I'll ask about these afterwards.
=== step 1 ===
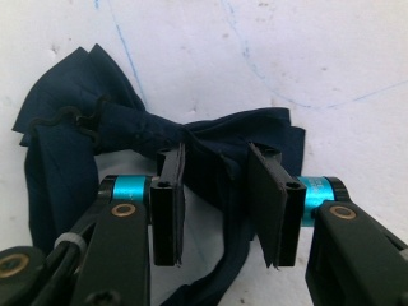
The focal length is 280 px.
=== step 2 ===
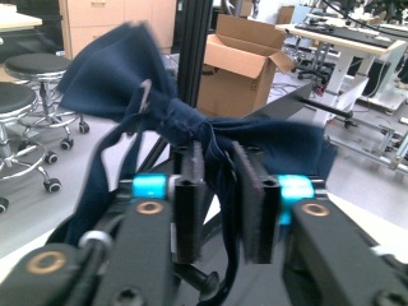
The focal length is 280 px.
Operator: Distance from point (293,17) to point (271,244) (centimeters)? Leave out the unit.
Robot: 398.1
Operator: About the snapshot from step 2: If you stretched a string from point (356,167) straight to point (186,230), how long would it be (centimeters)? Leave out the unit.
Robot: 196.2
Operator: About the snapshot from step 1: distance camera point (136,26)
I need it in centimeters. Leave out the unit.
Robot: 13.8
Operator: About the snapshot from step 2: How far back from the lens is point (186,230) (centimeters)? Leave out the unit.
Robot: 8.1
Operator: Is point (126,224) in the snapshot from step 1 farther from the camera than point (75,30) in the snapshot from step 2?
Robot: No
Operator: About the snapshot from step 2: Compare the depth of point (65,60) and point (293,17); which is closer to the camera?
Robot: point (65,60)
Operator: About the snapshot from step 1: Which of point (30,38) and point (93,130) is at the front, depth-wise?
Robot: point (93,130)
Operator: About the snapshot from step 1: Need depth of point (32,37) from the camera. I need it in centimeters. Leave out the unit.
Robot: 13.4
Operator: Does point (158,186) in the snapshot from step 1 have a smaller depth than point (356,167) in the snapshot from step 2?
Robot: Yes
